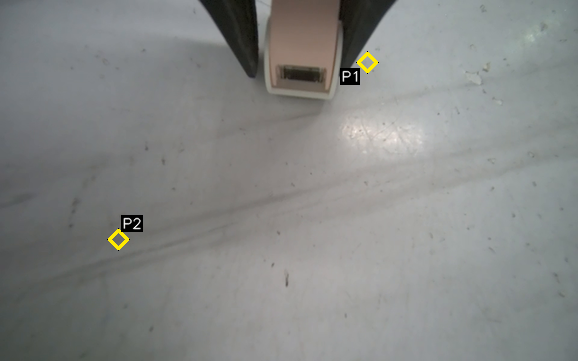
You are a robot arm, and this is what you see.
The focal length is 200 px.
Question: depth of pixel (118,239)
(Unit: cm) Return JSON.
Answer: {"result_cm": 7.6}

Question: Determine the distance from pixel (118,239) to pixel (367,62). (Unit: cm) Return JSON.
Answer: {"result_cm": 13.1}

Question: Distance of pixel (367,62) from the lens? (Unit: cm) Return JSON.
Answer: {"result_cm": 10.3}

